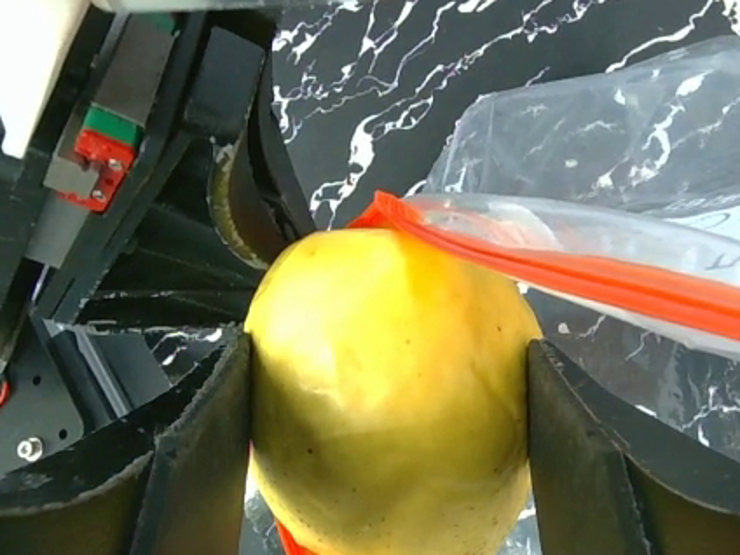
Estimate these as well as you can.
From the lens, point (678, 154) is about 352 mm away.
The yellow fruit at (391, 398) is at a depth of 125 mm.
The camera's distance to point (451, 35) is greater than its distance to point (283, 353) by 276 mm.
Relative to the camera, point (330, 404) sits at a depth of 127 mm.
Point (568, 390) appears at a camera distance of 109 mm.
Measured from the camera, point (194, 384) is 116 mm away.
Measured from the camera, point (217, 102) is 111 mm away.
